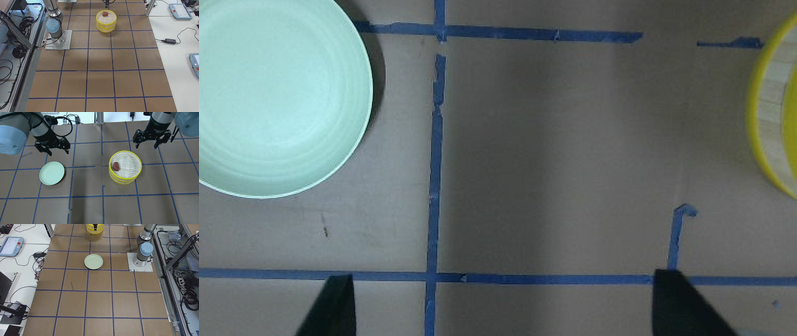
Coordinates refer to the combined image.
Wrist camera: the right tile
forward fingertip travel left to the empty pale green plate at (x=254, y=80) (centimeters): 28.7
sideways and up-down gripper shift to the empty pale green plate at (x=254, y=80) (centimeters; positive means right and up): [-20.2, 5.3]
